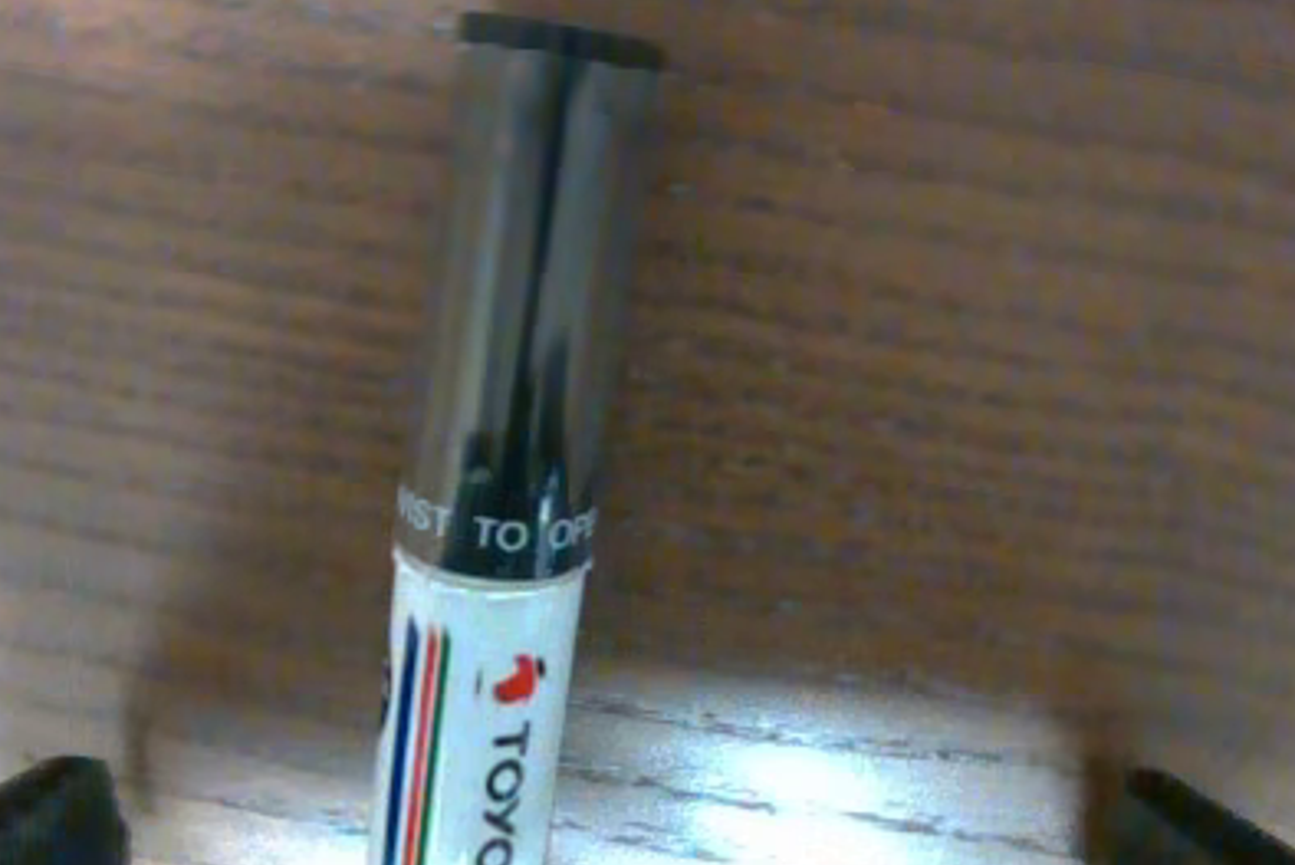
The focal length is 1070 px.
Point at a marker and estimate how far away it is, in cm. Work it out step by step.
Pixel: (560, 83)
Edge pixels: (398, 519), (591, 545)
Size in pixels = √((591 − 398)² + (545 − 519)²) = 195 px
Physical size ≈ 1.4 cm
Depth = focal length × physical size ÷ size in pixels = 1070 × 1.4 ÷ 195 = 7.7 cm
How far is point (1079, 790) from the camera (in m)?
0.096
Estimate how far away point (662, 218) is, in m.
0.084
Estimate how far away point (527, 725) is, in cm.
8.2
